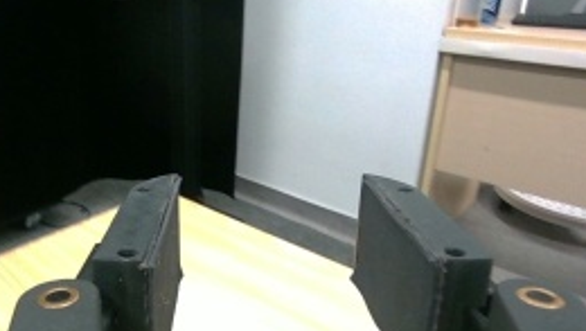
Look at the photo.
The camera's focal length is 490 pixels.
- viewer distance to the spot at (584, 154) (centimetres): 131
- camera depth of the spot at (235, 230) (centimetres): 58
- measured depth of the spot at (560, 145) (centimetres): 134
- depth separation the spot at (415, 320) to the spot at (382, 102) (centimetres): 150
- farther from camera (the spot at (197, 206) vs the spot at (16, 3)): spot at (16, 3)
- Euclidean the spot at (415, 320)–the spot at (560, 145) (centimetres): 141
